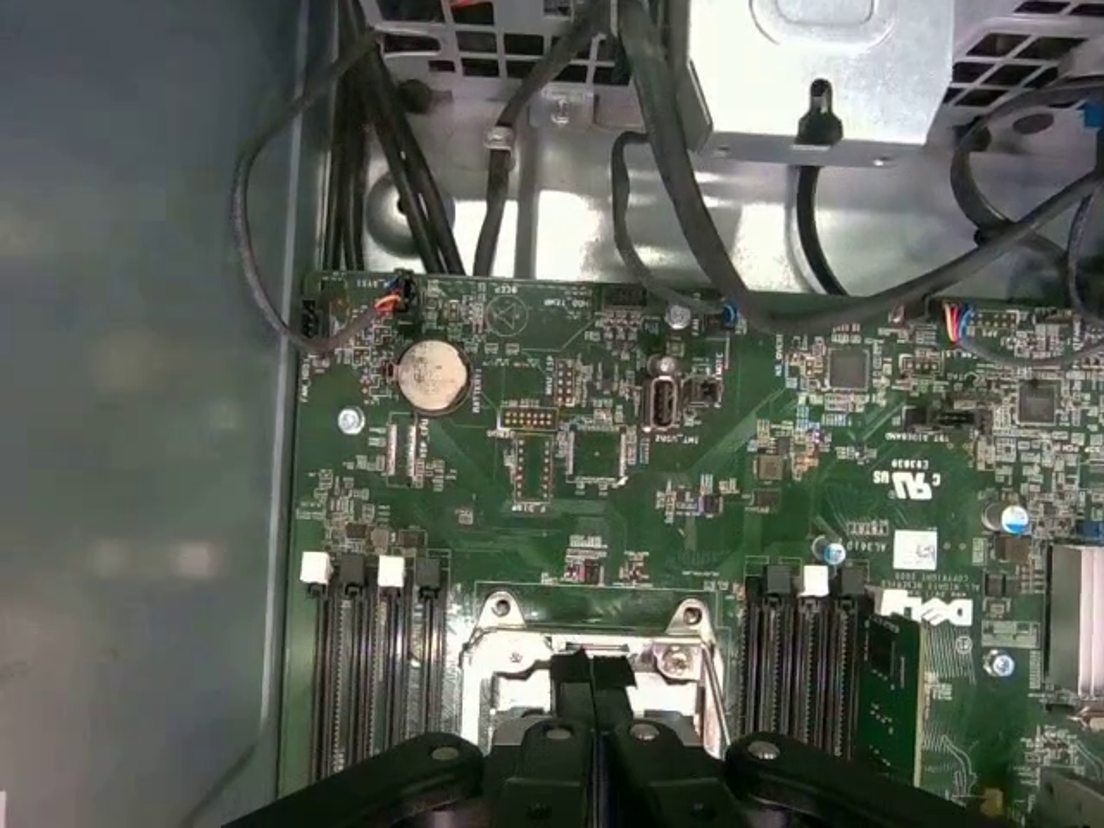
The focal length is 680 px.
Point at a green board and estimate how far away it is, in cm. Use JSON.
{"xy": [871, 439], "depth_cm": 20.6}
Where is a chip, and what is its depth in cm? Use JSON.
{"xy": [849, 363], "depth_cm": 20.6}
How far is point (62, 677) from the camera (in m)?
0.110
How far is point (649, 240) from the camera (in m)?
0.219
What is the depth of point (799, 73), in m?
0.123
